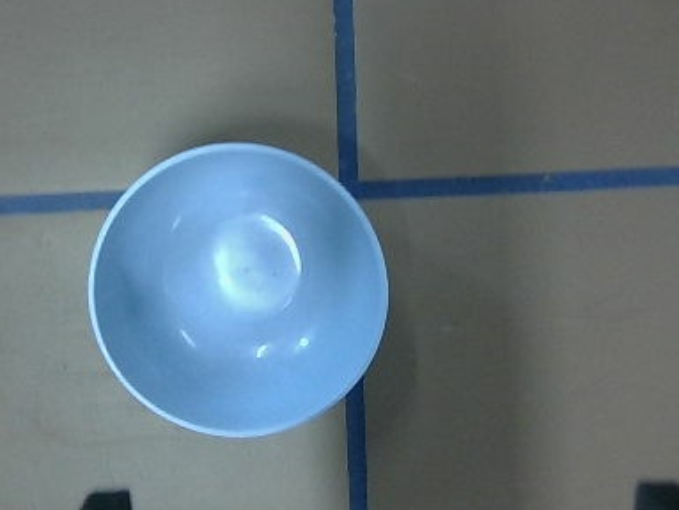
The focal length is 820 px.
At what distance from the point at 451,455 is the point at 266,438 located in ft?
0.33

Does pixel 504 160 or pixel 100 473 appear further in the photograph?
pixel 100 473

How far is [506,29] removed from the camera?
0.41 m

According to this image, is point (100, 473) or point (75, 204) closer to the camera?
point (75, 204)

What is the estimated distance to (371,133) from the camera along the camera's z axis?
0.42 metres

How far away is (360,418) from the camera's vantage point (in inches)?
17.64

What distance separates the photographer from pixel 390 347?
1.447 ft

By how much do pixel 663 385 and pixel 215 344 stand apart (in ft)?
0.78

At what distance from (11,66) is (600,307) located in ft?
1.07

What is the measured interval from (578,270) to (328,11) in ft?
0.61

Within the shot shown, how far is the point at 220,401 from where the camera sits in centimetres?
40.2

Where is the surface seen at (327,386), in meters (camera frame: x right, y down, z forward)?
(-0.006, 0.062, 0.394)

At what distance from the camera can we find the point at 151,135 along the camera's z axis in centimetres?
41.6

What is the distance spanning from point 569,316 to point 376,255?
0.12 metres

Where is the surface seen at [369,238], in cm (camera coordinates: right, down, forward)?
(1.4, -0.8, 38.2)

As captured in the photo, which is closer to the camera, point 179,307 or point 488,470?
point 179,307

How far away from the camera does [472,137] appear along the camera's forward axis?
41.9 cm

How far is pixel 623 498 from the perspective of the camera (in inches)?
18.05

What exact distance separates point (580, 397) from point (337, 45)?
226mm

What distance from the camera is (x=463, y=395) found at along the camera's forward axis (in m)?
0.45

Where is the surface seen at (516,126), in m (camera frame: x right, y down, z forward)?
(0.090, -0.066, 0.419)
